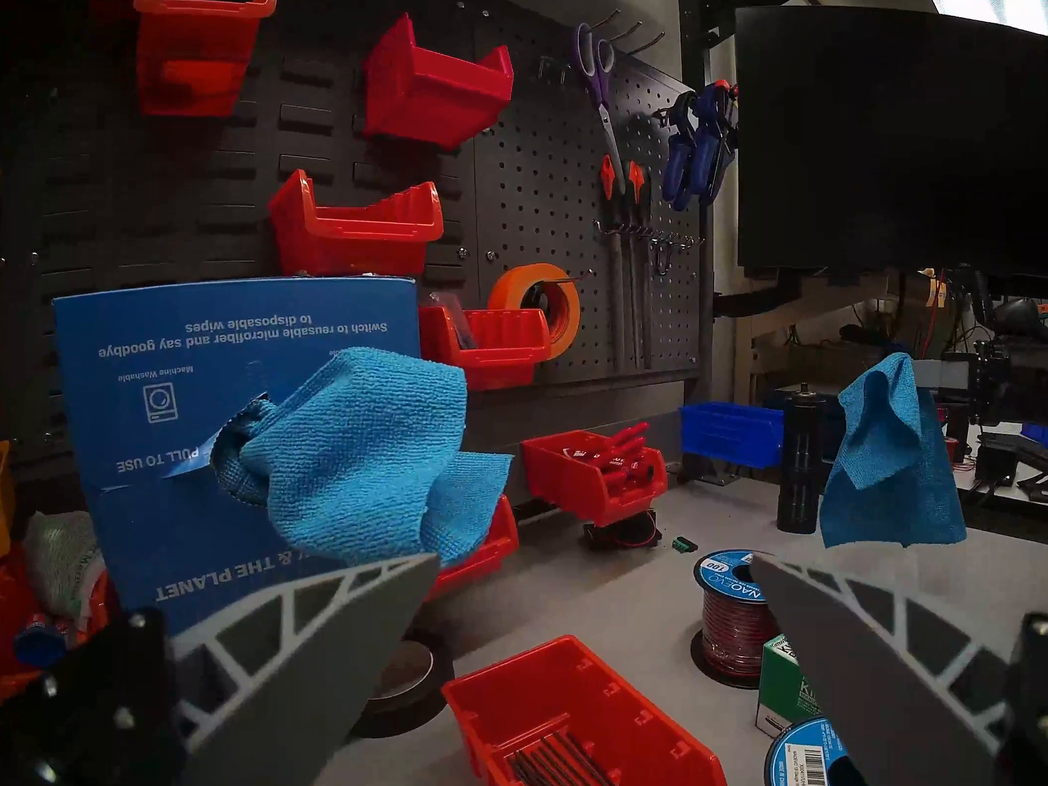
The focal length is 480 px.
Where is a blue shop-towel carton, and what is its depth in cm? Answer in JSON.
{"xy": [169, 376], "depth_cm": 19.7}
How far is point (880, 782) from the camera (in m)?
0.065
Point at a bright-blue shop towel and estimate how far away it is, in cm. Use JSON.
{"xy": [887, 459], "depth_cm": 38.9}
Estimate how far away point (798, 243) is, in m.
0.623
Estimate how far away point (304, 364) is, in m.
0.241
